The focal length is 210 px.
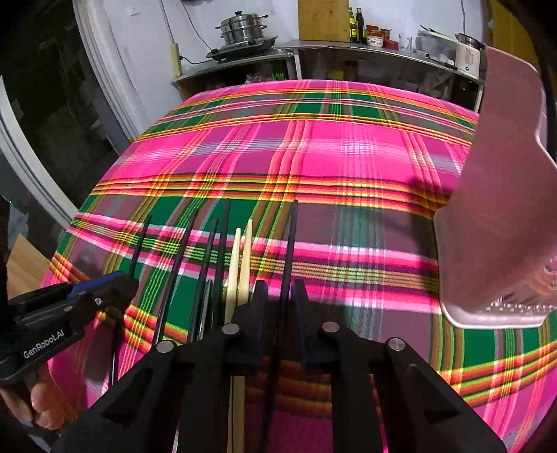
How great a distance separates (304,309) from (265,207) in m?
0.100

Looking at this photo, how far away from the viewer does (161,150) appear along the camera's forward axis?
0.274 m

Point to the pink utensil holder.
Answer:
[504, 208]

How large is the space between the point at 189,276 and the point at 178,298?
1.8cm

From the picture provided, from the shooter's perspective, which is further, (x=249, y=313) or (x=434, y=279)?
(x=434, y=279)

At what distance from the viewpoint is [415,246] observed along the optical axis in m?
0.128

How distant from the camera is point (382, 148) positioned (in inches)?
7.54

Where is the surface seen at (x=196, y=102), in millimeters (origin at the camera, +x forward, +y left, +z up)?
(398, 185, 302)

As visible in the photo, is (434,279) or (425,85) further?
(425,85)

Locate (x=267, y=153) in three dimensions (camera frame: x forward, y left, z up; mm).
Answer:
(210, 11, 83)

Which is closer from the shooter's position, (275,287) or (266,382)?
(266,382)

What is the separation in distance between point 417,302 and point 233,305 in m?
0.115

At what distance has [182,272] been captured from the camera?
0.486 ft

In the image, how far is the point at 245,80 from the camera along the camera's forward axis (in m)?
1.028

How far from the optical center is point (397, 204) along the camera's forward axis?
0.150 meters

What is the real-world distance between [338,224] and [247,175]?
0.098 meters

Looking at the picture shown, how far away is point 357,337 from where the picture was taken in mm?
71

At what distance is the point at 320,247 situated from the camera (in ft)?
0.463
